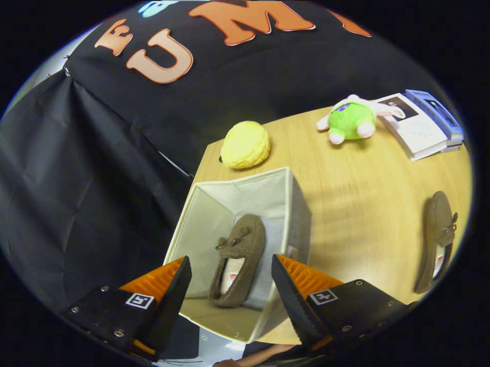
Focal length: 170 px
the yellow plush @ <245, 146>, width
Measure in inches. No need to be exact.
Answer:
6
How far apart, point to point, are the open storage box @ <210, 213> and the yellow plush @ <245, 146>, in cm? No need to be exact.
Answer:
25
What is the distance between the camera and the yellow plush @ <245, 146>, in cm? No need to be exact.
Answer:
44
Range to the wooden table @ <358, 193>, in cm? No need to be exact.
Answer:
28
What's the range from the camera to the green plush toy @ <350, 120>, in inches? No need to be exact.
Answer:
10
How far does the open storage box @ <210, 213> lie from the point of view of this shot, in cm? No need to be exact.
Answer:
31
